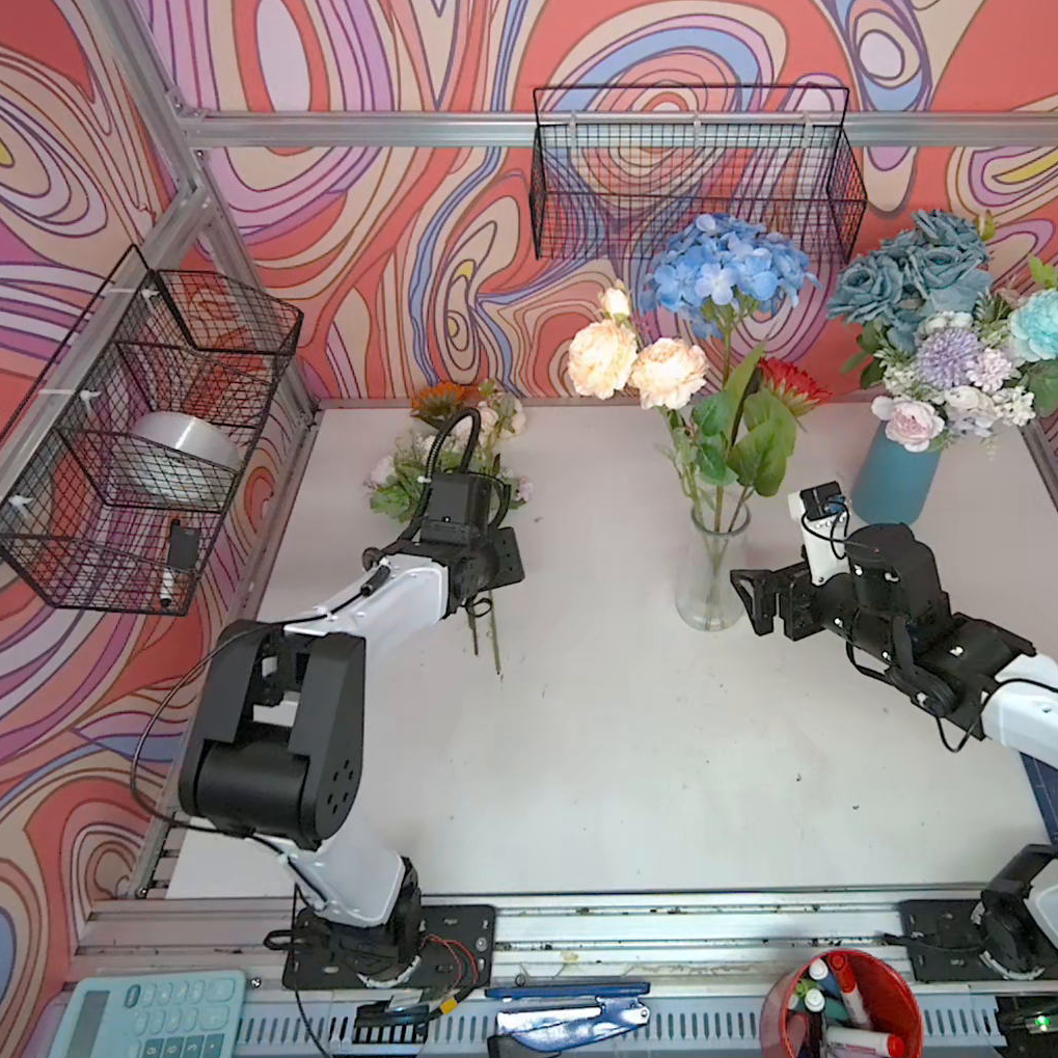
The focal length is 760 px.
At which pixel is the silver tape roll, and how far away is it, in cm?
(189, 457), 70.6 cm
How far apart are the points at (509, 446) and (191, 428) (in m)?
0.489
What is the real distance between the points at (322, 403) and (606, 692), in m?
0.708
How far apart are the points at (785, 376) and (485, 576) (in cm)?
38.7
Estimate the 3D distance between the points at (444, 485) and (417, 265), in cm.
47.3
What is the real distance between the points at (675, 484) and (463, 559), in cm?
23.8
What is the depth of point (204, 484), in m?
0.739
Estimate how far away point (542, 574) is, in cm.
109.0
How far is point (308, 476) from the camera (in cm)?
114.3
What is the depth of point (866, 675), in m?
0.687
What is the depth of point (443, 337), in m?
1.188
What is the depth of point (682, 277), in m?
0.732
